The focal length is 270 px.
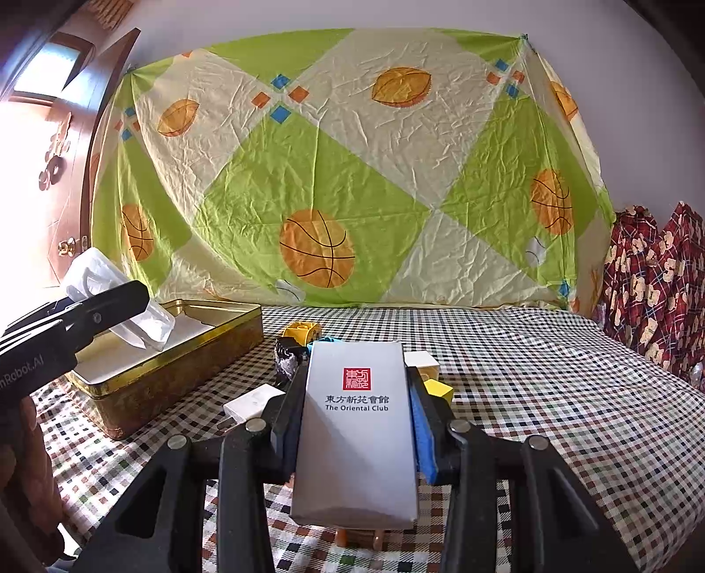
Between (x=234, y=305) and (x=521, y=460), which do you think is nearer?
(x=521, y=460)

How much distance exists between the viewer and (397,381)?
10.4 centimetres

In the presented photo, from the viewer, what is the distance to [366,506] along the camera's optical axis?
6.6 cm

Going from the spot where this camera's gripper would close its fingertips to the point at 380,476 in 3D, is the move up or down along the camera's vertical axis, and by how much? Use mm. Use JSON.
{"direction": "down", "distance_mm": 19}

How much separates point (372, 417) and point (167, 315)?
0.450ft

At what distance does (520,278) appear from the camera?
0.522 m

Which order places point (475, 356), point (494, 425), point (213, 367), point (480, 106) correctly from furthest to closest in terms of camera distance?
point (480, 106), point (475, 356), point (213, 367), point (494, 425)

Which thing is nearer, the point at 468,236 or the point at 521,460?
the point at 521,460

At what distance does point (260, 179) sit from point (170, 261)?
12.38 inches

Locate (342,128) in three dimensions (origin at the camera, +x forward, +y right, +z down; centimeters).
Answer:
(48.0, -2.8, -36.5)

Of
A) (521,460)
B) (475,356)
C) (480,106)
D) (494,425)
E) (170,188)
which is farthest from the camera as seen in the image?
(170,188)

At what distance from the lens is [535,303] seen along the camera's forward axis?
1.730ft

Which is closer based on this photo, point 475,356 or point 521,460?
point 521,460

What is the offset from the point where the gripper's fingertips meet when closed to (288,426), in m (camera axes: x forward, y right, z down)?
(-0.050, -0.023, 0.003)

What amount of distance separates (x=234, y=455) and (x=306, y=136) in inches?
22.89

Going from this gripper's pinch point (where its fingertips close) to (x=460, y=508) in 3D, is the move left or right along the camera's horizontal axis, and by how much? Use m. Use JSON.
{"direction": "right", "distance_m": 0.023}

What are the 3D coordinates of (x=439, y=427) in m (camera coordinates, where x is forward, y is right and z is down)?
(0.077, 0.027, 0.040)

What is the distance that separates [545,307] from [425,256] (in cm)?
32.0

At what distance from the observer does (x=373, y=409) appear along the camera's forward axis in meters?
0.094

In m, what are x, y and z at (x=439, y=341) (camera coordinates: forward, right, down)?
(0.388, 0.124, 0.056)

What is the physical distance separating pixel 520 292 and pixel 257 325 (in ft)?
1.758

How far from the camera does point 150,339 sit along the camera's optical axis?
0.130 meters

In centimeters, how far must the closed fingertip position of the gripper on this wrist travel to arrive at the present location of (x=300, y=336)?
19.8

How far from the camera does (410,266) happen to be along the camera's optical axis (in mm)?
536

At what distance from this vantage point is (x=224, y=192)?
1.681ft

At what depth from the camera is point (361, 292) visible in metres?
0.557

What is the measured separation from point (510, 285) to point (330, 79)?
615mm
